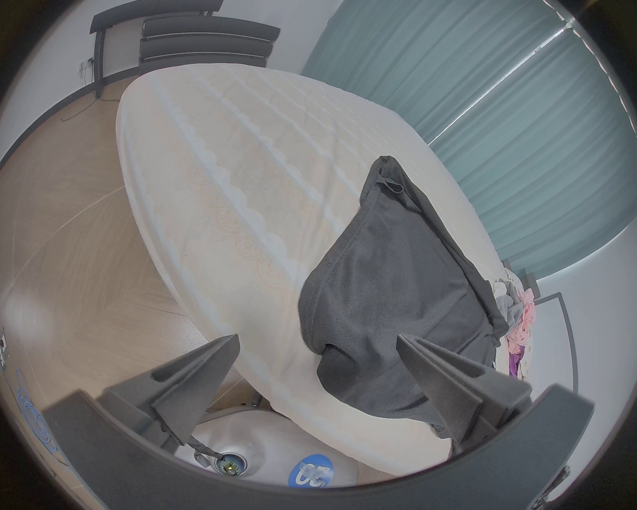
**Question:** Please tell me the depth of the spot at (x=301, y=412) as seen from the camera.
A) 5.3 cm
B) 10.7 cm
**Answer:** B) 10.7 cm

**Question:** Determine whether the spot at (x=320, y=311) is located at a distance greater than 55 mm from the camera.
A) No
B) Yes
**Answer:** B) Yes

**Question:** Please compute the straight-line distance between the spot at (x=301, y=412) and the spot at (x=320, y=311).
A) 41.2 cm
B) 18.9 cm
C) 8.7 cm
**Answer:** C) 8.7 cm

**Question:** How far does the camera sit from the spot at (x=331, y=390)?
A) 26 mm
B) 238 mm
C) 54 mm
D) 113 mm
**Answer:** D) 113 mm

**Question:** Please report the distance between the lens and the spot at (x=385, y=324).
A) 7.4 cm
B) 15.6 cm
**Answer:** B) 15.6 cm

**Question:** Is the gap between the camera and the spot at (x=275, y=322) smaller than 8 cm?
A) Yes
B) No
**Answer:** B) No

